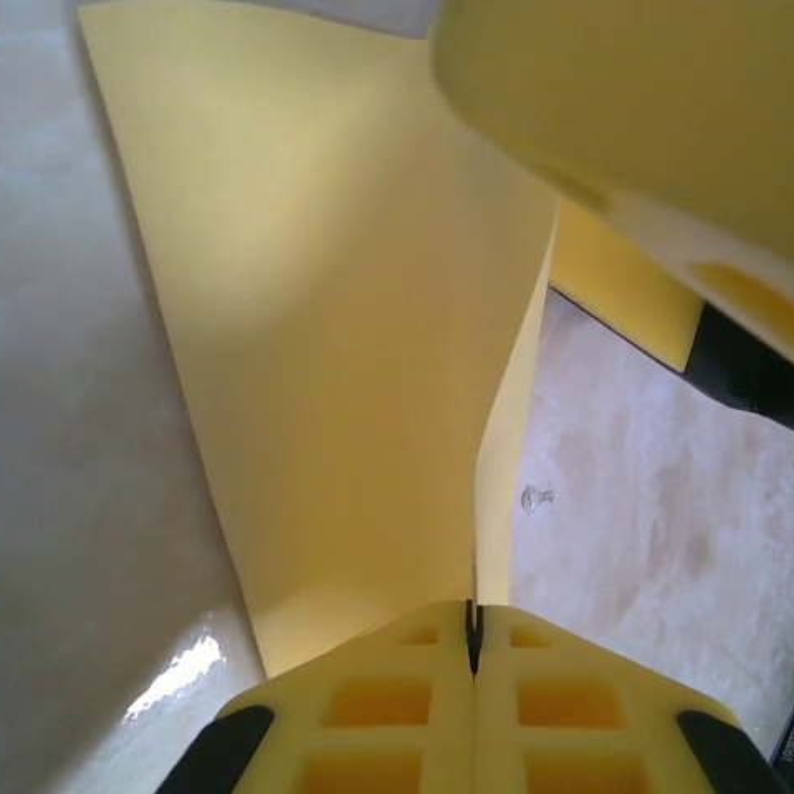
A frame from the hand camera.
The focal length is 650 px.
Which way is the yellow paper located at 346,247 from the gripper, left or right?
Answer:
Left, as far as I can tell.
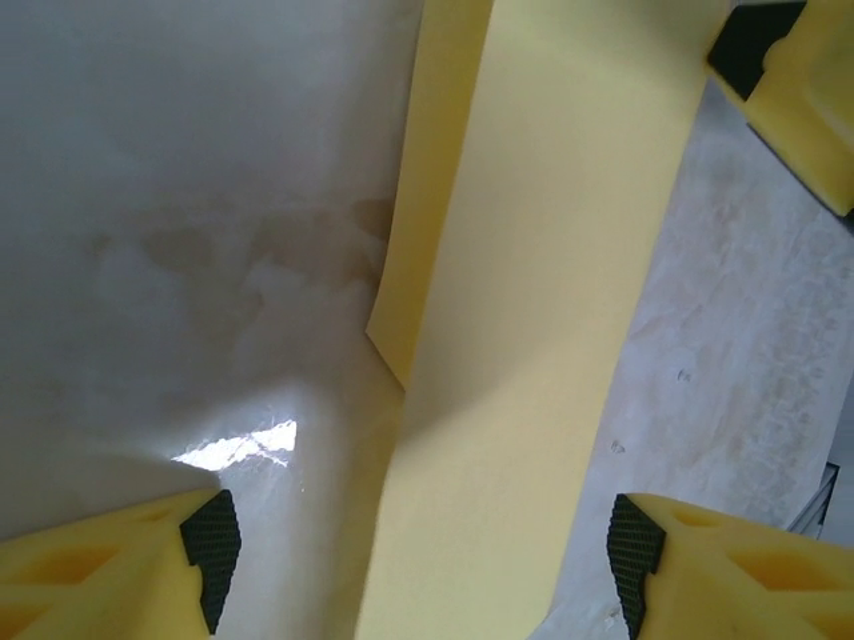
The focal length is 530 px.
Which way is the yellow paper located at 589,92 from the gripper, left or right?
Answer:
Right, as far as I can tell.
